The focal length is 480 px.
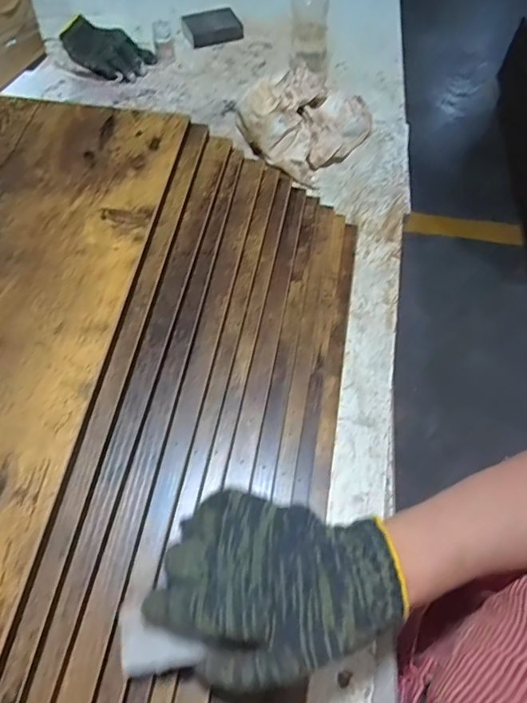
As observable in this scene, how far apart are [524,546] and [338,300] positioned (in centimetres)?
31.3

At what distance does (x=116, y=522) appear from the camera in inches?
12.69

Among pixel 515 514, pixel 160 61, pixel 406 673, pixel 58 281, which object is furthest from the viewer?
pixel 160 61

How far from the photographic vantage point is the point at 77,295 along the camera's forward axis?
0.38 m

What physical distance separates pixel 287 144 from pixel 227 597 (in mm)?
581

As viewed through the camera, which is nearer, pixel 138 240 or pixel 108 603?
pixel 108 603

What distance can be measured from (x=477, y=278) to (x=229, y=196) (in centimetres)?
131.4

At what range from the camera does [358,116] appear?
725 millimetres

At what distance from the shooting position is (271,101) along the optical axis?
673 millimetres

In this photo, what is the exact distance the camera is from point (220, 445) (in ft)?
1.28

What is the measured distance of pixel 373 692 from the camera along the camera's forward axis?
37.3 centimetres

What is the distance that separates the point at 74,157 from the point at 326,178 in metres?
0.35

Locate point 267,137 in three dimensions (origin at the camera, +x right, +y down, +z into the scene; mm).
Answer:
(6, -296, 660)

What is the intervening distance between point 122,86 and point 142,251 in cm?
54.9

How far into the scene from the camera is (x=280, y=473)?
41.7cm

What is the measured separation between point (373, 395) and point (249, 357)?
0.491ft

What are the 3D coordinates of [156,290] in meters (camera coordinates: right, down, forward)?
(-0.091, -0.052, 0.405)

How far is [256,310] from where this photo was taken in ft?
1.54

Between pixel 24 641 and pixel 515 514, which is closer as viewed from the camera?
pixel 24 641

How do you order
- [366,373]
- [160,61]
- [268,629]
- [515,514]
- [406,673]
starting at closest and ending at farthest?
[268,629]
[515,514]
[406,673]
[366,373]
[160,61]

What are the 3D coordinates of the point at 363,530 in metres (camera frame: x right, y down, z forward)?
(0.063, 0.113, 0.300)

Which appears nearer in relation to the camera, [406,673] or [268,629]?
[268,629]

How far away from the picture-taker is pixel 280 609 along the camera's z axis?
0.859 feet
